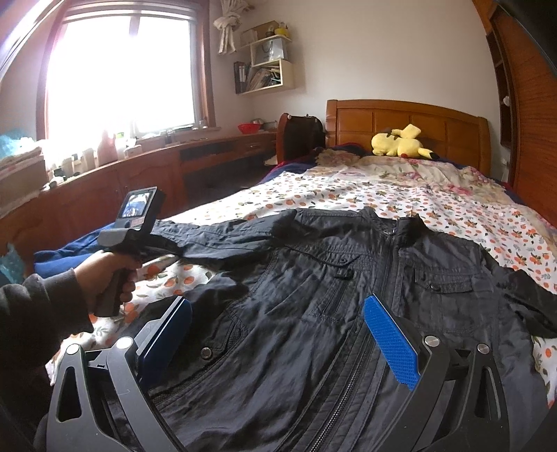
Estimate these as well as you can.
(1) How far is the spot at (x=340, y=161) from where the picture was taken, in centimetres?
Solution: About 138.3 centimetres.
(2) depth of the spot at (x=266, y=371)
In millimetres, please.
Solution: About 190 millimetres.
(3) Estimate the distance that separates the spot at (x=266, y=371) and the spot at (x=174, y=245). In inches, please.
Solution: About 9.2 inches.
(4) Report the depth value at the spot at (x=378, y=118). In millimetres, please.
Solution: About 1423 millimetres.
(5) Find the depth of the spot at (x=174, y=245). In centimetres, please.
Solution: About 31.4 centimetres.
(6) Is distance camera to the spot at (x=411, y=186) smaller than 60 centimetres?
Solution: Nope.
